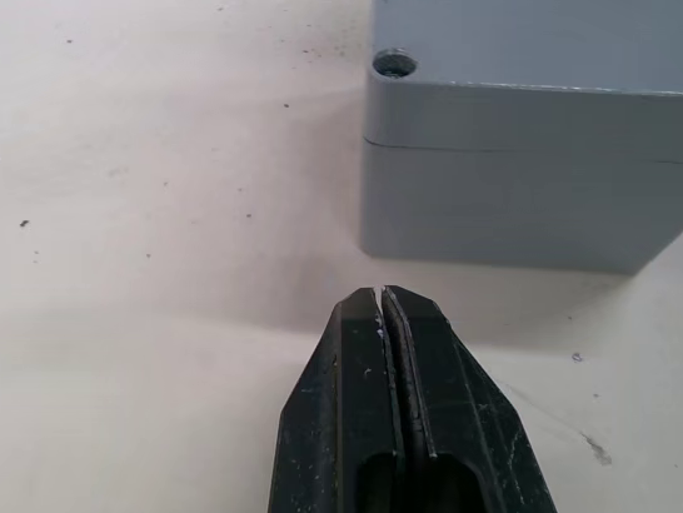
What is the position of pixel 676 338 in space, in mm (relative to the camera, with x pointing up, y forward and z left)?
(-20, 120, -81)

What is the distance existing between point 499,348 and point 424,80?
6.6cm

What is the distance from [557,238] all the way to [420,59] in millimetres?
55

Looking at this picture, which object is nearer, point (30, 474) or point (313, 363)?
point (313, 363)

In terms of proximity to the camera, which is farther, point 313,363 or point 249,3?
point 249,3

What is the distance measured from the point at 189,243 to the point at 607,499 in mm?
116

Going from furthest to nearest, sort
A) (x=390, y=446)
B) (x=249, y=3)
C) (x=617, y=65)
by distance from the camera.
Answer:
(x=249, y=3) > (x=617, y=65) > (x=390, y=446)

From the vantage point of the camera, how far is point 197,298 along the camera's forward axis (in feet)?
0.412

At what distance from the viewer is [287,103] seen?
16.2cm

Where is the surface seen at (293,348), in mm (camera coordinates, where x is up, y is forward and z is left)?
(-22, 118, 12)

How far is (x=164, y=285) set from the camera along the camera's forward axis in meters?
0.127

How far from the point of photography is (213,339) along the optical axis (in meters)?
0.119

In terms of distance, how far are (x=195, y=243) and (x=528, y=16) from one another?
95mm

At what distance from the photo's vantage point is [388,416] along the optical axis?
0.203 feet

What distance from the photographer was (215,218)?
13.9 centimetres

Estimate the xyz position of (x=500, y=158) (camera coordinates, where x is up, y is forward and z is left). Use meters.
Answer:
(0.019, 0.096, -0.031)

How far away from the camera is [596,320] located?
0.122 metres

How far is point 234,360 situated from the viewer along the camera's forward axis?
116mm

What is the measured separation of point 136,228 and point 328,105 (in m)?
0.071

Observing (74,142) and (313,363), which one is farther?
(74,142)

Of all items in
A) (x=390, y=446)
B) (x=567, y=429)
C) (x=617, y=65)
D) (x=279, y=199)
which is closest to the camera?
(x=390, y=446)

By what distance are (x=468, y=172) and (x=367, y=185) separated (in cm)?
2.2

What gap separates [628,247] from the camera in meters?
0.117
